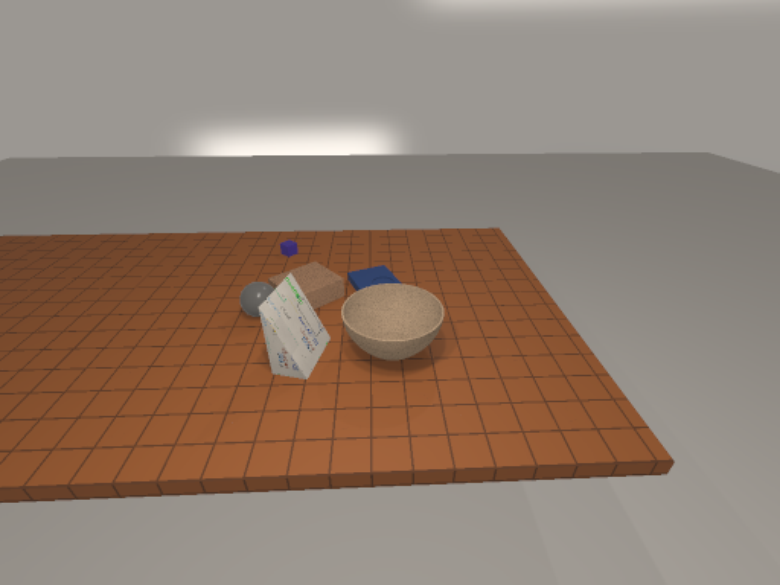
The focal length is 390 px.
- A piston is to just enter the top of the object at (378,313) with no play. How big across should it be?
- roughly 15.7 cm
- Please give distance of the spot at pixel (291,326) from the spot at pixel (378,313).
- roughly 16.2 cm
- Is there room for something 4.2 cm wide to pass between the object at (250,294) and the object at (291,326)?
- yes
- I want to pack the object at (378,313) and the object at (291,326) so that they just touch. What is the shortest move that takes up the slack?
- roughly 5.6 cm
